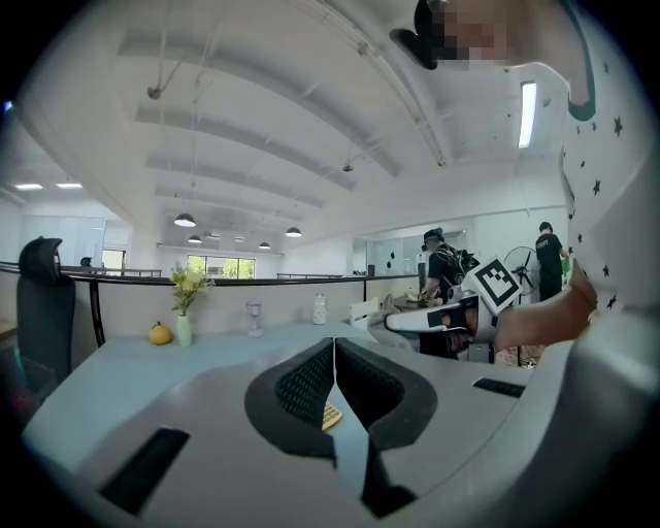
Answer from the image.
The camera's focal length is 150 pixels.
What's the camera's distance to the spot at pixel <341, 231>? Tell me briefly. The spot at pixel <341, 231> sits 4.8 m from the camera.
For the spot at pixel <282, 168> and the spot at pixel <394, 157>, which is farther from the camera? Use a full sentence. As for the spot at pixel <282, 168> and the spot at pixel <394, 157>, the farther away is the spot at pixel <282, 168>.
Check whether the spot at pixel <458, 156> lies at a greater depth than the spot at pixel <398, 176>. Reply YES or NO. NO
Which is at a greater distance from the camera, the spot at pixel <413, 338> or the spot at pixel <252, 231>? Use a full sentence. From the camera's viewpoint, the farther of the spot at pixel <413, 338> and the spot at pixel <252, 231> is the spot at pixel <252, 231>.
I'd like to know the distance between the spot at pixel <398, 176> and the spot at pixel <341, 231>. Use a full sentence. As the crow flies, the spot at pixel <398, 176> to the spot at pixel <341, 231> is 2.3 m.
how far away is the spot at pixel <413, 338> from the spot at pixel <394, 157>
Use a full sentence. The vector from the spot at pixel <394, 157> to the spot at pixel <413, 338> has a length of 4.0 m.
